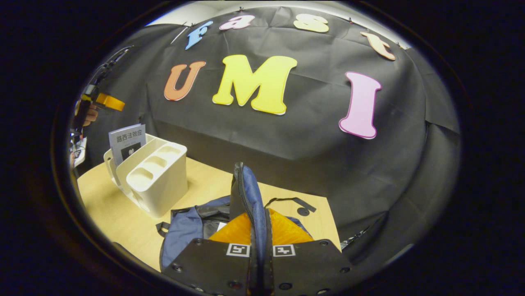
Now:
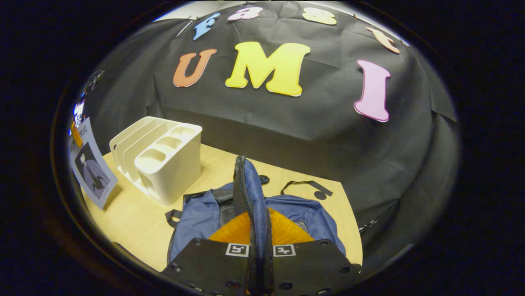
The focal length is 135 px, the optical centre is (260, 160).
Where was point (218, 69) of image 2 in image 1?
[206, 83]
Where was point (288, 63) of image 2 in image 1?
[273, 79]
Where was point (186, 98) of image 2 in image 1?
[175, 112]
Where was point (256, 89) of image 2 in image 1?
[242, 107]
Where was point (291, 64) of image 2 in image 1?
[277, 80]
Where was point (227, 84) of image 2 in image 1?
[214, 100]
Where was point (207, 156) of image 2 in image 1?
[194, 172]
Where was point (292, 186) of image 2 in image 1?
[275, 203]
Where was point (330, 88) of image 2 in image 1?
[315, 105]
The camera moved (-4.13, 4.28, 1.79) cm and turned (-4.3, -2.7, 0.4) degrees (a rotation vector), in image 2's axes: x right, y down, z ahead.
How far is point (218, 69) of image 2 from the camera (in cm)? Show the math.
In image 1: (206, 83)
Lens distortion: too large to triangulate
Depth ~ 50.2 cm
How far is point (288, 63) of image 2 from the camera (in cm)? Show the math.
In image 1: (273, 79)
Lens distortion: too large to triangulate
Depth ~ 41.3 cm
